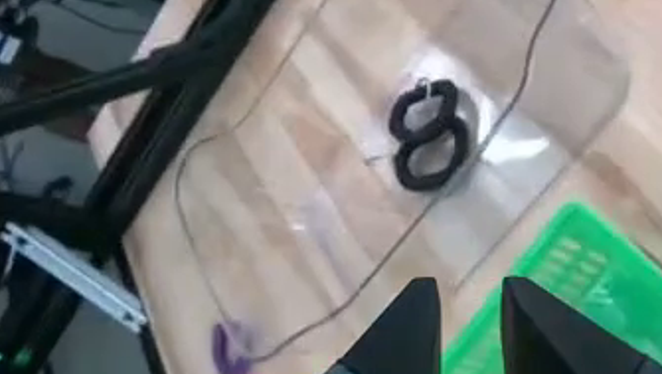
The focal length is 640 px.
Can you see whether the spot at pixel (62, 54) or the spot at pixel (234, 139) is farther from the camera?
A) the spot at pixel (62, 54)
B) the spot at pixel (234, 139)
A
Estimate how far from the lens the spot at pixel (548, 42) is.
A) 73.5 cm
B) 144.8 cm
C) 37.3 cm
C
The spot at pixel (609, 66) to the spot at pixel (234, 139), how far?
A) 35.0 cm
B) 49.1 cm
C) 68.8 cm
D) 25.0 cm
A
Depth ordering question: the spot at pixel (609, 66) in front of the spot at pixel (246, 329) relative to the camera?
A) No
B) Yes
B
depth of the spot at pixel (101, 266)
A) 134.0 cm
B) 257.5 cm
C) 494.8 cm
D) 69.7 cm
D
